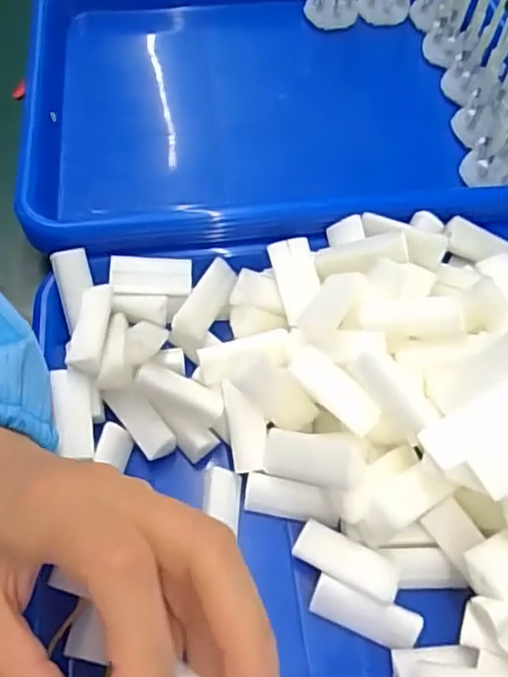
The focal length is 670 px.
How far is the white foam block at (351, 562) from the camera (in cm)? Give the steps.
Edges: (298, 536), (398, 587)
True size ≈ 4.9 cm
Size in pixels = √((398 - 298)² + (587 - 536)²) = 112 px
Depth = focal length · true size / size in pixels = 670 · 4.9 / 112 = 29.3 cm
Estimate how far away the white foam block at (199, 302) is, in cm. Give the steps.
Edges: (227, 262), (178, 346)
True size ≈ 5.2 cm
Size in pixels = √((227 - 178)² + (346 - 262)²) = 97 px
Depth = focal length · true size / size in pixels = 670 · 5.2 / 97 = 35.9 cm
